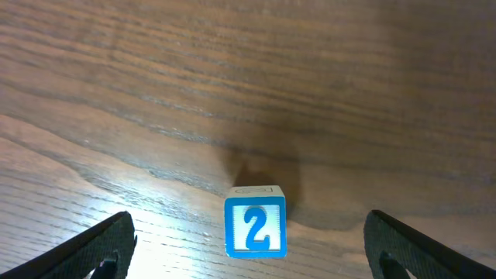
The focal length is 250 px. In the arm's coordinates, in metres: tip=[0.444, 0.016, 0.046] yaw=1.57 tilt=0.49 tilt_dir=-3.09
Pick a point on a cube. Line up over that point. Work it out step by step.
Cube: at (256, 202)
Spot straight below the gripper: (247, 214)
Offset right in the image ≈ 0.004 m
Offset up in the image ≈ 0.005 m
Image right, in the arm's axes = (cos(yaw), sin(yaw)) = (cos(1.57), sin(1.57)) = (0.001, 1.000)
Image up, in the arm's axes = (-sin(yaw), cos(yaw)) = (-1.000, 0.001)
Move = offset right * image right + offset up * image up = 0.004 * (0.001, 1.000) + 0.005 * (-1.000, 0.001) = (-0.005, 0.004) m
Target = tip + move = (0.444, 0.016) + (-0.005, 0.004) = (0.439, 0.020) m
Length of the move = sqrt((-0.005)^2 + 0.004^2) = 0.006 m
Lined up before moving (within 0.02 m)? 0.006 < 0.02, so yes
